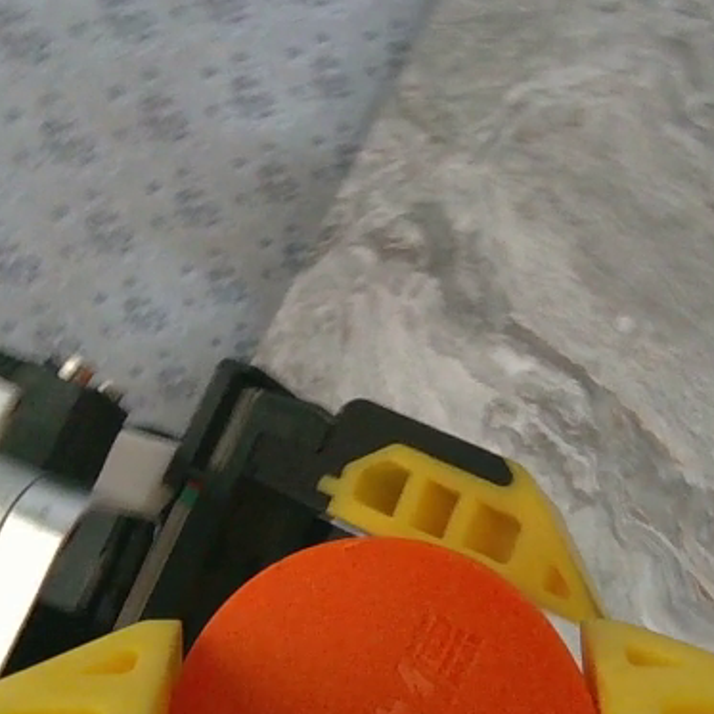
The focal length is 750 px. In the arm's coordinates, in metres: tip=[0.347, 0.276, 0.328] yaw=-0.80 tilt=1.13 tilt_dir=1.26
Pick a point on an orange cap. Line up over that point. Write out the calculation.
Orange cap: pixel (378, 690)
Spot straight below the gripper: (378, 662)
Offset right in the image ~ 0.009 m
Offset up in the image ~ -0.005 m
Image right, in the arm's axes = (cos(yaw), sin(yaw)) = (cos(-0.80), sin(-0.80)) = (0.697, -0.717)
Image up, in the arm's axes = (-sin(yaw), cos(yaw)) = (0.717, 0.697)
Move = offset right * image right + offset up * image up = 0.009 * (0.697, -0.717) + (-0.005) * (0.717, 0.697) = (0.003, -0.010) m
Goal = tip + move = (0.347, 0.276) + (0.003, -0.010) = (0.350, 0.266) m
Length of the move = sqrt(0.003**2 + (-0.010)**2) = 0.010 m
Lined up before the move (within 0.02 m)? 0.010 < 0.02, so yes
